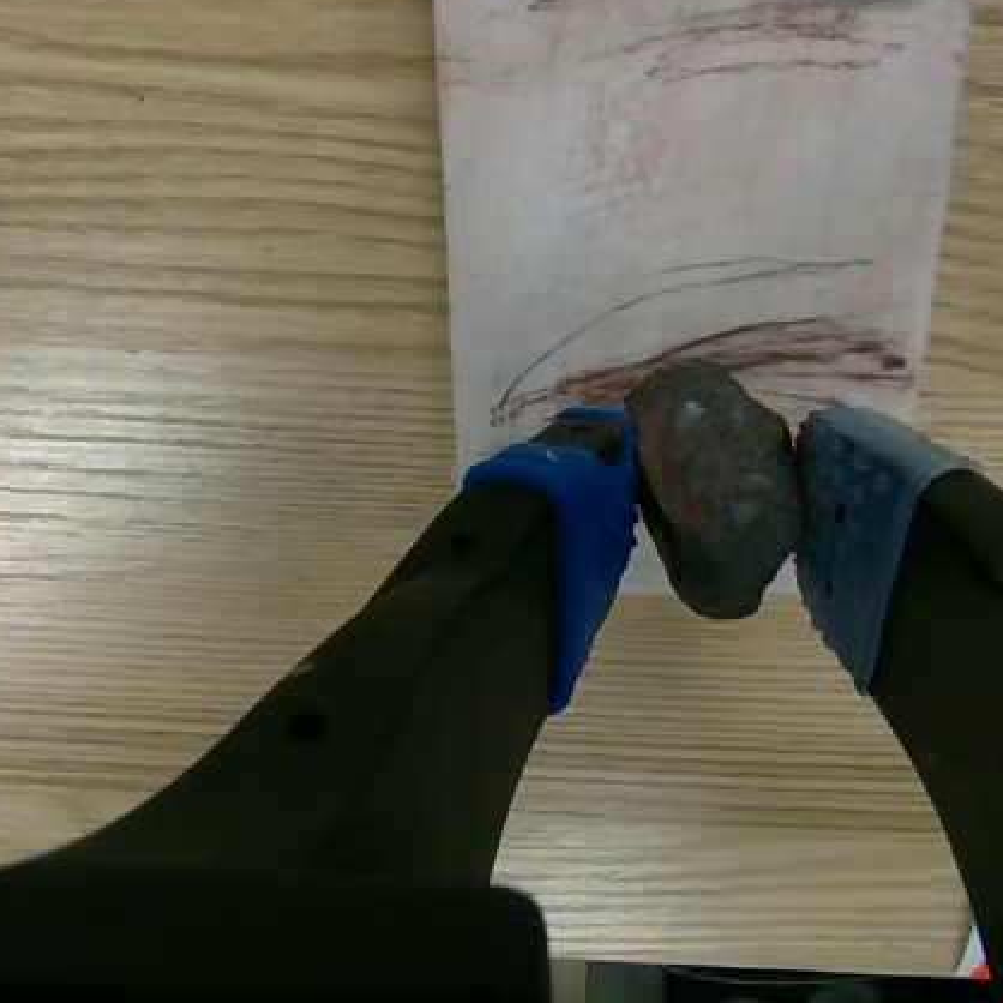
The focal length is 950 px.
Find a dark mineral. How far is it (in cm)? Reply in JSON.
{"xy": [718, 481], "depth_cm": 11.6}
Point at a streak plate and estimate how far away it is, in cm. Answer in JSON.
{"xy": [709, 118], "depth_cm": 10.5}
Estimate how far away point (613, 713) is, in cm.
15.5
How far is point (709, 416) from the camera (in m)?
0.12
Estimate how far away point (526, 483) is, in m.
0.10
